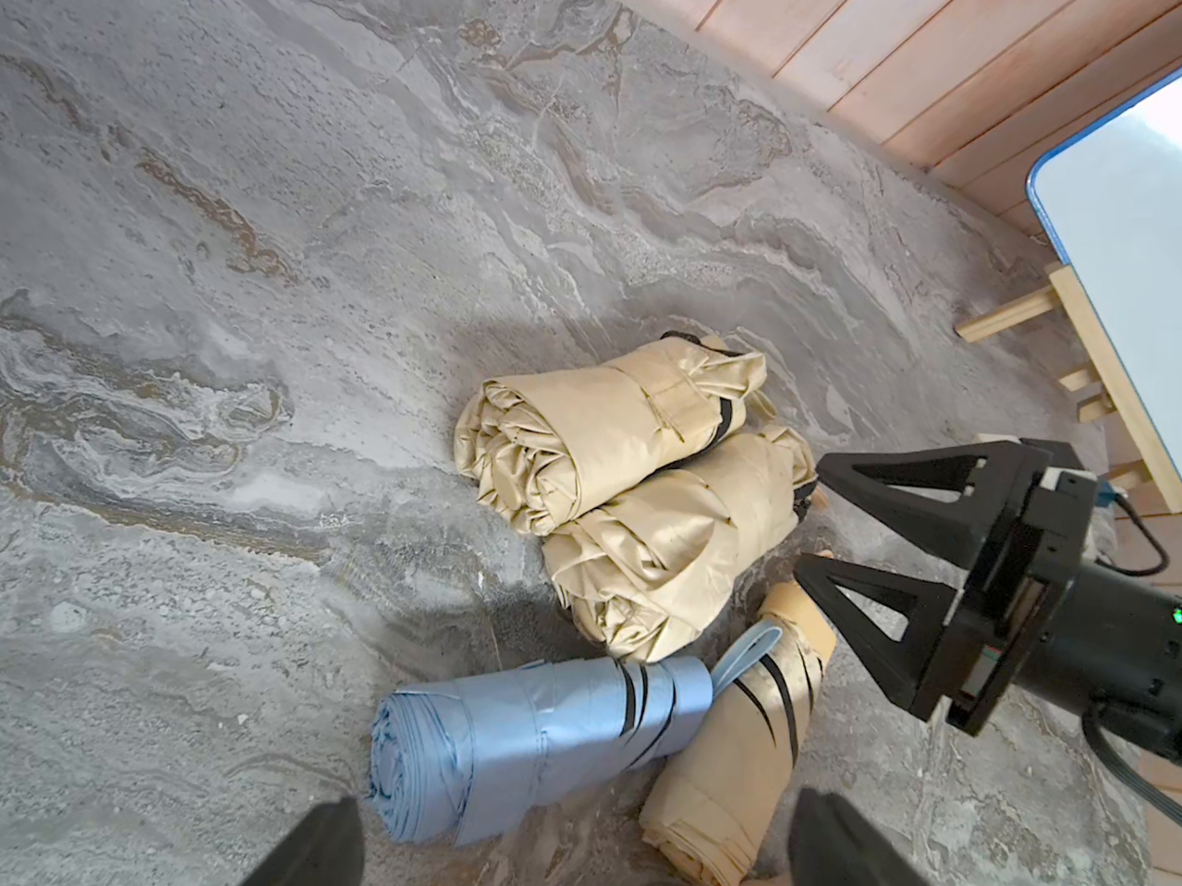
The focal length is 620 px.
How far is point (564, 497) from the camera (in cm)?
26.1
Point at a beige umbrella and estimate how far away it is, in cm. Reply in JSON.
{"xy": [559, 438], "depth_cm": 25.7}
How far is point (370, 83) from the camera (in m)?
0.307
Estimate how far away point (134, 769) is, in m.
0.226
